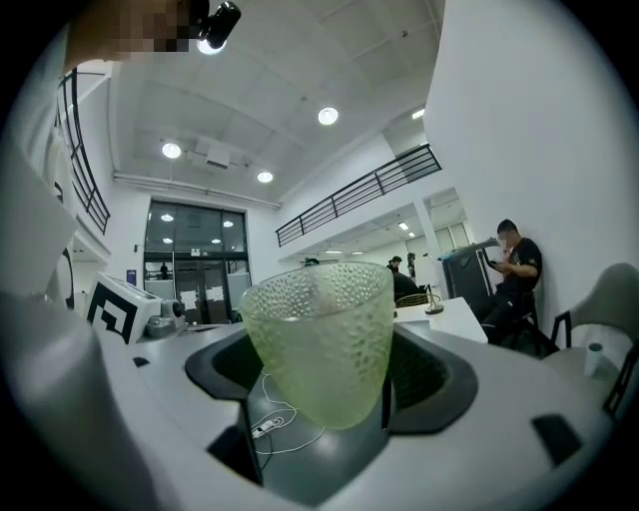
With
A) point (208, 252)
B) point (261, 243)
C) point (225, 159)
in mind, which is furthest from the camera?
point (261, 243)

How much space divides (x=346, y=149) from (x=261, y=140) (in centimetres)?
286.3

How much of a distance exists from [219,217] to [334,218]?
4.435m

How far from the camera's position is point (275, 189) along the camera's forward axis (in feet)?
21.136

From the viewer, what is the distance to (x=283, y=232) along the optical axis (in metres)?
6.292

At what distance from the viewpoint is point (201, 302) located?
397.7 cm

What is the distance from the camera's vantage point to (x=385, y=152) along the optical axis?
357.4cm

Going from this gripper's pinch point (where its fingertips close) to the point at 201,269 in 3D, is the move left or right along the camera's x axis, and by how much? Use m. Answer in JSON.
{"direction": "left", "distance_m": 4.069}

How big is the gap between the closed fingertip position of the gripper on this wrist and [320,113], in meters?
4.610

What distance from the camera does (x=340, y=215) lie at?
440.1 cm

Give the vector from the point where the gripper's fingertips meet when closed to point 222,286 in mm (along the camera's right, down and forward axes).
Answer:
(-3497, 1128, 4512)

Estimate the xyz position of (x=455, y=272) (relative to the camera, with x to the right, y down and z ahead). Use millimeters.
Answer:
(1538, 233, 1423)

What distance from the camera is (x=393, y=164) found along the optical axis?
11.238 ft

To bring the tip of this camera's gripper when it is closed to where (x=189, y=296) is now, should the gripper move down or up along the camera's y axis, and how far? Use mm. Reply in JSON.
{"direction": "down", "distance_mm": 1335}

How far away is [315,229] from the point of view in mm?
5028

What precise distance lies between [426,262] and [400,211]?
10.633 ft

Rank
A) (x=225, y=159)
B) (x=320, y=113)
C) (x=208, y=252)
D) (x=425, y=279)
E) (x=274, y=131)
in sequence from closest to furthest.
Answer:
(x=425, y=279)
(x=320, y=113)
(x=225, y=159)
(x=274, y=131)
(x=208, y=252)

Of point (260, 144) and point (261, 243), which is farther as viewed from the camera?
point (261, 243)

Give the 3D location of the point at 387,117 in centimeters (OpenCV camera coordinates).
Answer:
(182.8, -385.0, 323.9)

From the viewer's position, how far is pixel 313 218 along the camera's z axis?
17.098ft

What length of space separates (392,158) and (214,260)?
6442 millimetres

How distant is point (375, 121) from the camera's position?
3461 millimetres

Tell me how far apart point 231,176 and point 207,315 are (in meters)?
5.128

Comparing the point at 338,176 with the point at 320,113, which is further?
the point at 338,176

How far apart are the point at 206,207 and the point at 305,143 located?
4373 millimetres

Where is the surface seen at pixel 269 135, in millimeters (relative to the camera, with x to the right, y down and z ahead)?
(-1778, -3864, 4077)

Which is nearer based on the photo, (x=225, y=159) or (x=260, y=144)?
(x=225, y=159)
